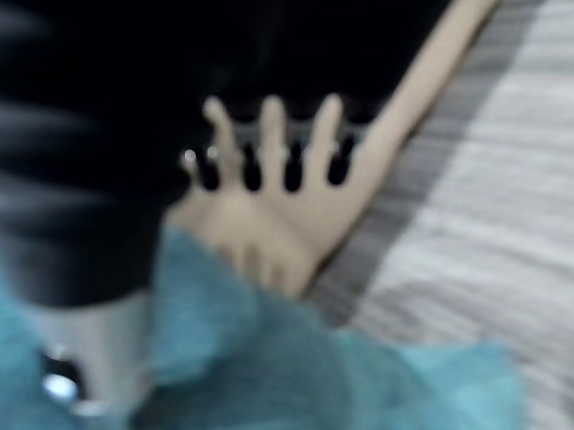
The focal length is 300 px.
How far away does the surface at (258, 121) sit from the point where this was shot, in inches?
4.6 in.
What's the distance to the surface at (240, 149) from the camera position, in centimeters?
Approximately 15.7 cm.
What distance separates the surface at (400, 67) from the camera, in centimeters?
It's roughly 7.5 cm from the lens.
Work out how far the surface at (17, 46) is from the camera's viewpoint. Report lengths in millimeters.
Its depth is about 65 mm.
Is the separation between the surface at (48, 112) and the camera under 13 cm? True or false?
True
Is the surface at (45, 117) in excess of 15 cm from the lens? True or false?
False
